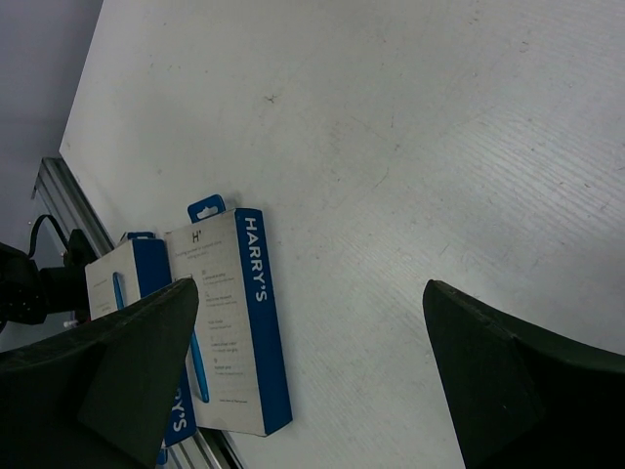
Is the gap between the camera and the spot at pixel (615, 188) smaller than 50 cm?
Yes
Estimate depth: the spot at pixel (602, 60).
Estimated at 20.4 cm.
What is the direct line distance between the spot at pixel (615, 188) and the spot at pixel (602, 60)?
About 6.9 cm, straight-line.
